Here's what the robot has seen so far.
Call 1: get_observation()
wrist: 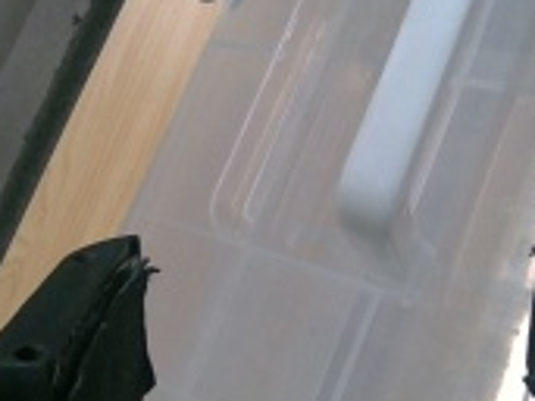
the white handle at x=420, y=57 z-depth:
149 mm
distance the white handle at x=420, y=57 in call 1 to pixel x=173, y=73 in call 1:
371 mm
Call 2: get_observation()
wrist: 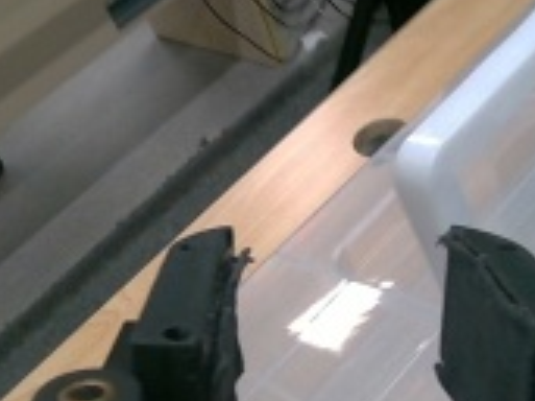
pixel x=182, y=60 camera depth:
2020 mm
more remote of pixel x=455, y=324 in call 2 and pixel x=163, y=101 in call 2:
pixel x=163, y=101 in call 2
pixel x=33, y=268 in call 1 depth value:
491 mm
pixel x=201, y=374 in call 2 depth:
73 mm
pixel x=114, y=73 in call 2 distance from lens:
2103 mm
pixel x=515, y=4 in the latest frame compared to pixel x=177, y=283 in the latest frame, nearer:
pixel x=177, y=283 in the latest frame
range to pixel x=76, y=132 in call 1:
524 mm
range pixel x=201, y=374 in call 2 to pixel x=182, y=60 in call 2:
2007 mm
